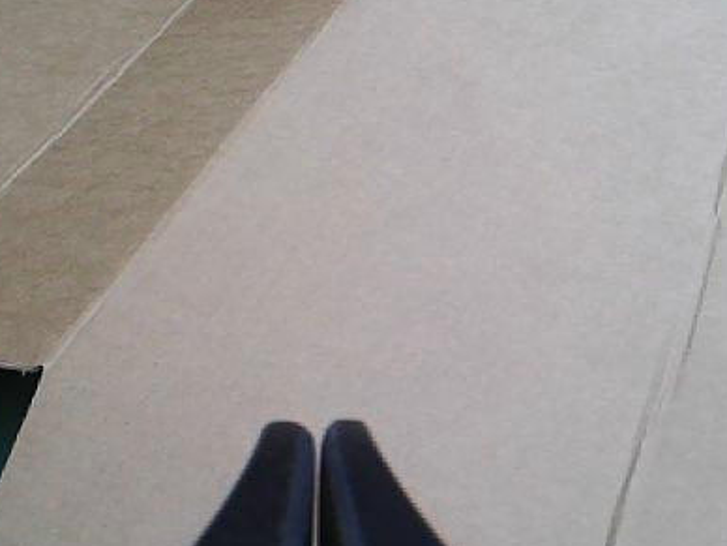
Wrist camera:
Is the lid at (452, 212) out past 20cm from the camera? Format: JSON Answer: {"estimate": true}
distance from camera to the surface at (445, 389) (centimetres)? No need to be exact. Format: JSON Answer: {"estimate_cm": 31}
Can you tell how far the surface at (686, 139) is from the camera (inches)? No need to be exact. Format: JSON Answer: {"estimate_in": 15}
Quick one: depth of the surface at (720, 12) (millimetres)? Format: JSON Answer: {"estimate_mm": 445}
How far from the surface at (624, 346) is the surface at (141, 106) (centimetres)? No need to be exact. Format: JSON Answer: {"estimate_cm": 24}
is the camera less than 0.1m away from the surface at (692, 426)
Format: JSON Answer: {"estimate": false}
